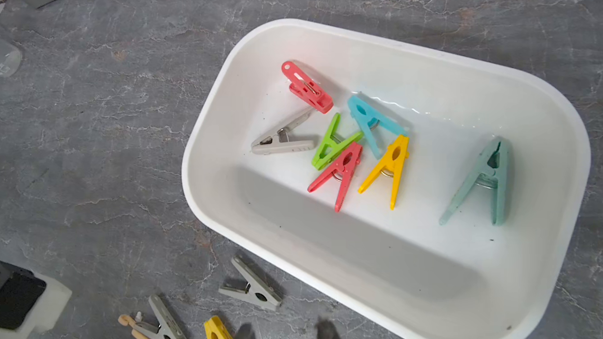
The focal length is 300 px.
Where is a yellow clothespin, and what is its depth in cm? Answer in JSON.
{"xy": [392, 162], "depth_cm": 24.1}
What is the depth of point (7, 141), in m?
0.415
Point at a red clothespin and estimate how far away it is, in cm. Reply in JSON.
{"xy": [305, 89], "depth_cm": 26.5}
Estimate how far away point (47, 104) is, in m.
0.408
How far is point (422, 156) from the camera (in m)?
0.246
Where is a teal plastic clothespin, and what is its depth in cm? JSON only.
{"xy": [488, 175], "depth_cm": 22.0}
